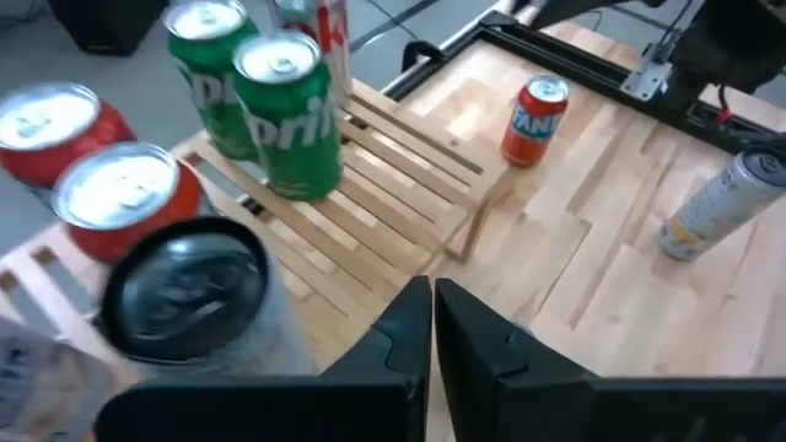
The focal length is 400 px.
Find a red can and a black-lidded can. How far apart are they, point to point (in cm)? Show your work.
Red can: at (542, 104), depth ≈ 50.4 cm
Black-lidded can: at (198, 317), depth ≈ 12.3 cm
Gap across the image ≈ 30.6 cm
Depth gap = 50.4 - 12.3 = 38.1 cm
Distance = sqrt(gap across the image^2 + depth gap^2) = sqrt(30.6^2 + 38.1^2) = 48.9 cm
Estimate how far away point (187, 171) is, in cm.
20.7
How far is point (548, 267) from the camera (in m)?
0.51
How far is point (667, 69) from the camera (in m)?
0.71
